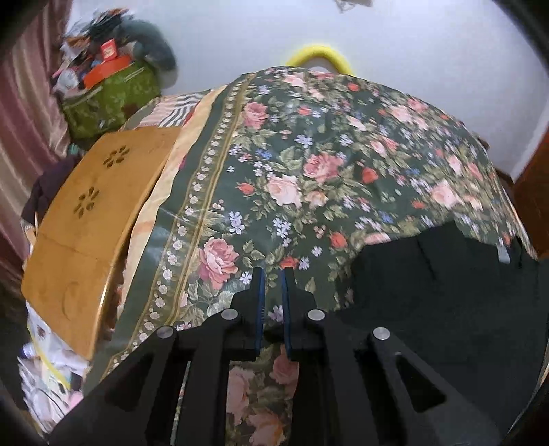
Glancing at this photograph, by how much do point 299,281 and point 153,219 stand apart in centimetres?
19.2

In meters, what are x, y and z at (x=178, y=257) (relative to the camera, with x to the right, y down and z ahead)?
(-0.113, 0.043, 0.227)

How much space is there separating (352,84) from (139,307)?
1.834 feet

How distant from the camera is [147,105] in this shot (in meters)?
0.598

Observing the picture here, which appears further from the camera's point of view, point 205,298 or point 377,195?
point 377,195

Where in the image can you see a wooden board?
(89, 223)

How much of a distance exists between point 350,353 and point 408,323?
3.92 inches

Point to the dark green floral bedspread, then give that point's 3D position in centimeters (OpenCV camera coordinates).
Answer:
(309, 165), at (5.5, -9.1, 33.1)

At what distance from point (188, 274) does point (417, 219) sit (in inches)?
11.23

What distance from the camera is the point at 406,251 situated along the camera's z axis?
0.158m

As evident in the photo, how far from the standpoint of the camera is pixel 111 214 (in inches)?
11.60

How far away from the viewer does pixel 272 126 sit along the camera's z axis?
0.349 metres

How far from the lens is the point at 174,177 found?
0.275 m

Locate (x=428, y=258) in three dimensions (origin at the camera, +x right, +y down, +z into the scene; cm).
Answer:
(13.7, 3.3, 15.0)

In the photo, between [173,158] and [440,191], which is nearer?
[440,191]

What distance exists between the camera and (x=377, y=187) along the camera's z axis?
10.81 inches

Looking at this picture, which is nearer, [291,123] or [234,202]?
[234,202]

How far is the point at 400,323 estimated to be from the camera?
116 mm

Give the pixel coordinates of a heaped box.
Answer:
(106, 100)

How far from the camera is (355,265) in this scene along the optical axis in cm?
15.1
